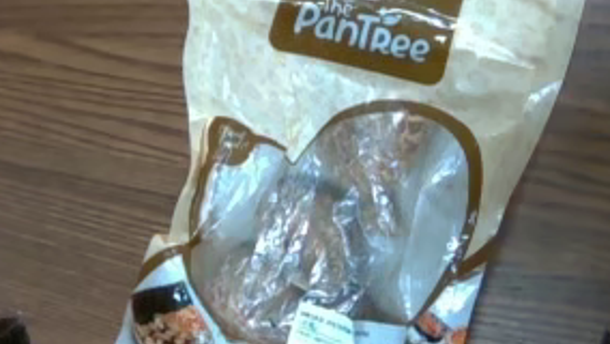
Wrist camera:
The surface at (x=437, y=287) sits 11.3 in from the camera.
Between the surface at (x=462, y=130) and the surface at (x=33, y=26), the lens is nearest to the surface at (x=462, y=130).
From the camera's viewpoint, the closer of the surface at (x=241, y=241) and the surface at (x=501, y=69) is the surface at (x=501, y=69).
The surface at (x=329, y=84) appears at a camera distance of 10.8 in.
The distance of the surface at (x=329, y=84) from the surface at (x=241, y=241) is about 3.4 in.
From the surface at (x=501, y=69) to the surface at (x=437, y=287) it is 3.6 in.
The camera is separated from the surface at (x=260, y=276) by 12.2 in.
